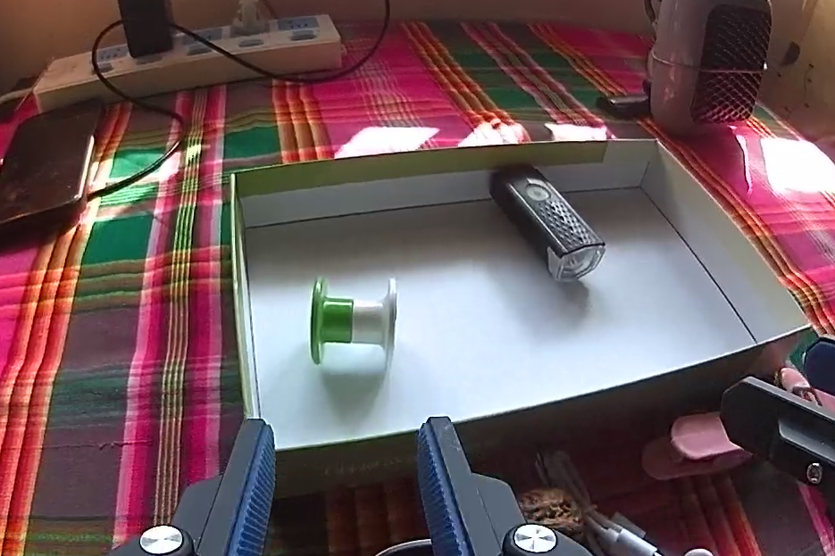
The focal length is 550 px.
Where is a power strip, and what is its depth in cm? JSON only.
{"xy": [296, 44], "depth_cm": 40.0}
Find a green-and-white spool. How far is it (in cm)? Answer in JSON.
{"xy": [336, 321], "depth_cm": 20.1}
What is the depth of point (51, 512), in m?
0.173
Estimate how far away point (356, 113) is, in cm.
36.0
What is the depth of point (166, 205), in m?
0.296
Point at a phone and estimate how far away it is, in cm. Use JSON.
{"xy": [33, 197], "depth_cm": 28.7}
